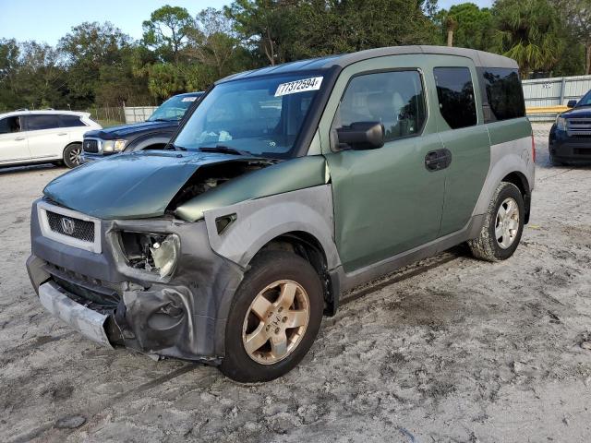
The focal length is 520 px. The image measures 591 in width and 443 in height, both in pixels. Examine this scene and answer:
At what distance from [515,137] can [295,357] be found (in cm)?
314

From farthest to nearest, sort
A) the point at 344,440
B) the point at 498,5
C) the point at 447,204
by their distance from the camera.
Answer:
the point at 498,5 → the point at 447,204 → the point at 344,440

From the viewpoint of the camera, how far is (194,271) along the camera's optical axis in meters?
2.72

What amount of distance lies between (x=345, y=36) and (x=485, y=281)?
38720 millimetres

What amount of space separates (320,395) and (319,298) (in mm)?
581

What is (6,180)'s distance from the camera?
13.1 meters

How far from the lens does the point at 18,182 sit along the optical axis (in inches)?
499

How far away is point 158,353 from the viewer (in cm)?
281

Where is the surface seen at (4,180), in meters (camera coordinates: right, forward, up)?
(-7.34, 13.17, 1.04)

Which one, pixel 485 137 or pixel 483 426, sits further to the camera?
pixel 485 137

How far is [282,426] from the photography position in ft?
8.96

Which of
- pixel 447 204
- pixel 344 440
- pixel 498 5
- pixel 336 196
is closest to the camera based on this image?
pixel 344 440

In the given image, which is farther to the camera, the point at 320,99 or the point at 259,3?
the point at 259,3

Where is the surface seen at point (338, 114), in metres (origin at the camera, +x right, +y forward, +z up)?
(0.29, 3.48, 0.71)

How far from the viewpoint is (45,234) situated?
3312 millimetres

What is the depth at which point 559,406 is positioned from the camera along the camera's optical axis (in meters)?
2.79

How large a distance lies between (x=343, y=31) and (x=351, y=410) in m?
40.8

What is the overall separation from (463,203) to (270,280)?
218 centimetres

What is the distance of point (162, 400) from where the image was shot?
3008 mm

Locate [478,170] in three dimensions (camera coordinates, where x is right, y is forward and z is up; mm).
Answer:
(1569, 4477, 439)

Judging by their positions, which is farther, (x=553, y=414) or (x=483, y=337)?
(x=483, y=337)

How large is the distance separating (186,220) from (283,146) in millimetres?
1006

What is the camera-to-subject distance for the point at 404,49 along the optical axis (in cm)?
405
